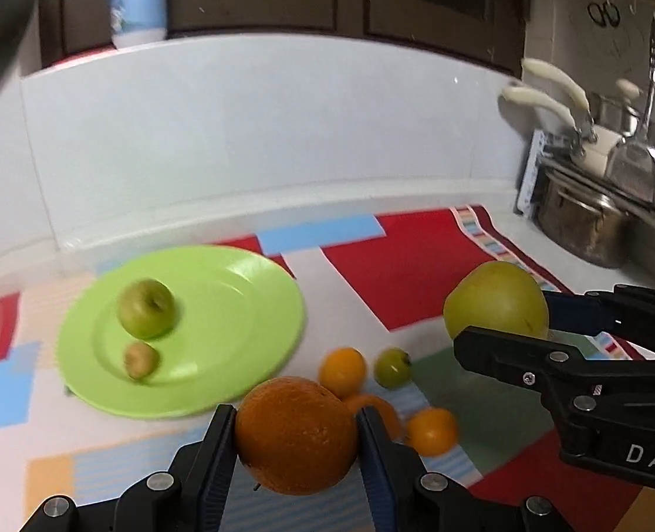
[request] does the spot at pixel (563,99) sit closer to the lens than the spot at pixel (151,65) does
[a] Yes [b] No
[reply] b
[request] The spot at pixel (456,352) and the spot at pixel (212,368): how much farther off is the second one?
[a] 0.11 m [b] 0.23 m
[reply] a
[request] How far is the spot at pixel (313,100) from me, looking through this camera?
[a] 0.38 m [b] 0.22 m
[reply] a
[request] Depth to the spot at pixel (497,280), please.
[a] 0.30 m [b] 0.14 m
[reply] b
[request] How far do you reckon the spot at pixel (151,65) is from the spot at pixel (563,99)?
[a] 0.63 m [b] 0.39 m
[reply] a
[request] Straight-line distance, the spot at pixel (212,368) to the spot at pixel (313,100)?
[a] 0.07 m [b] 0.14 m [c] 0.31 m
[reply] c
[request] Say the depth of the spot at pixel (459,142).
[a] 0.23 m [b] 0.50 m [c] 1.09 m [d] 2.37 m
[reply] b
